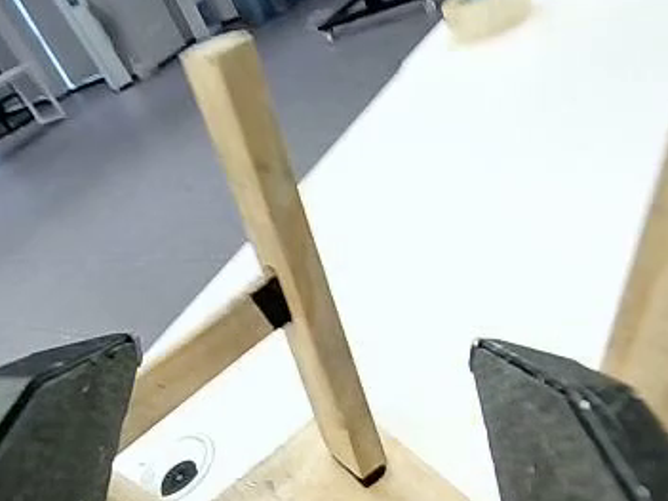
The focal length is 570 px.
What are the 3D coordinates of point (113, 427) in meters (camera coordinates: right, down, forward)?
(-0.036, 0.029, 0.090)

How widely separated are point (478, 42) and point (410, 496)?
700 millimetres

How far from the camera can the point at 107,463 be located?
0.287 feet

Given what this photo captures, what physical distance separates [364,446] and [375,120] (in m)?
0.549

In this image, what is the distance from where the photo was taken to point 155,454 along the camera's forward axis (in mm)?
410

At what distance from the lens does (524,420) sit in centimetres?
7.9

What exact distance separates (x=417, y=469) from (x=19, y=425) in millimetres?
271

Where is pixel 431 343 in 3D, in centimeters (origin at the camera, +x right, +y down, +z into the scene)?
(6.7, 6.4, 39.3)

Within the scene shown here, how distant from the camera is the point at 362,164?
67.1cm

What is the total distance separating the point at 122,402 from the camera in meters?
0.094

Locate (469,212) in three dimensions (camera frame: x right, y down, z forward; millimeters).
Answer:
(117, -32, 511)

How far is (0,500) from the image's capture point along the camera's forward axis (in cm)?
5.7

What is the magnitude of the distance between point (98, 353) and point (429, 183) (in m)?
0.516

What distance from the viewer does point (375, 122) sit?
75.8 cm

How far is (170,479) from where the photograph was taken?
38.2 cm

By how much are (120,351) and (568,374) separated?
0.225 ft

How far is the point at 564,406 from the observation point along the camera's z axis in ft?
0.221
